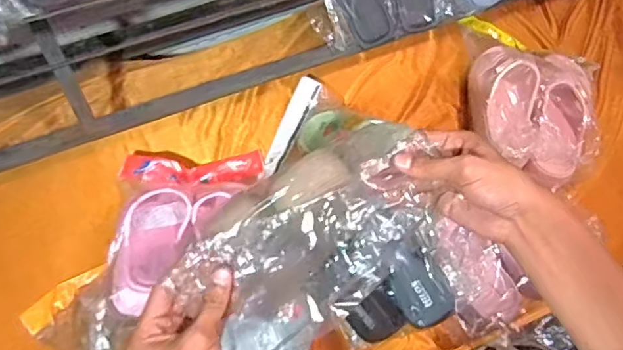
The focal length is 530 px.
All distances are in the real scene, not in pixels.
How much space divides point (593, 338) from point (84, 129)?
0.723 meters

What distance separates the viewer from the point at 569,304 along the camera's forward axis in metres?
0.401

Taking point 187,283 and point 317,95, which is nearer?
point 187,283

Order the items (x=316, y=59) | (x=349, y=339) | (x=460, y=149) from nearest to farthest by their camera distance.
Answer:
(x=460, y=149) → (x=349, y=339) → (x=316, y=59)

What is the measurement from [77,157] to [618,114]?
921mm

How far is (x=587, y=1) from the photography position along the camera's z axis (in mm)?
963

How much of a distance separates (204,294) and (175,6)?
2.580ft

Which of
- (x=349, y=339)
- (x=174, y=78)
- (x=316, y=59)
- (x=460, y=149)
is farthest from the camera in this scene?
(x=174, y=78)

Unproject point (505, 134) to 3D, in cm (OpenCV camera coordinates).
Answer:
(30.0, -6.1, 77.4)

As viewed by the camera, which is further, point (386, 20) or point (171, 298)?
point (386, 20)

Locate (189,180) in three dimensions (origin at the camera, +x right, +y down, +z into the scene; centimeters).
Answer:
(-18.5, 0.6, 86.4)

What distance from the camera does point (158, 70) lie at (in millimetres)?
948

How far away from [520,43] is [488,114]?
0.241 metres

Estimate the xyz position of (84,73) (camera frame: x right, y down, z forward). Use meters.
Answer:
(-0.390, -0.181, 0.982)

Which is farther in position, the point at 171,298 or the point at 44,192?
the point at 44,192

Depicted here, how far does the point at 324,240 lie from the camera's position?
1.444ft

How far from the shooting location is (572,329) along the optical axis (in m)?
0.403

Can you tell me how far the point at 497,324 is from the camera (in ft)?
2.301

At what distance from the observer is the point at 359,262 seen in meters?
0.437

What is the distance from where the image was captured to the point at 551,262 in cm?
40.6

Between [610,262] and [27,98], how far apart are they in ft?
3.200

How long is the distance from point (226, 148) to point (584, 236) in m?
0.629

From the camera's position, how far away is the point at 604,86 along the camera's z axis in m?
0.889
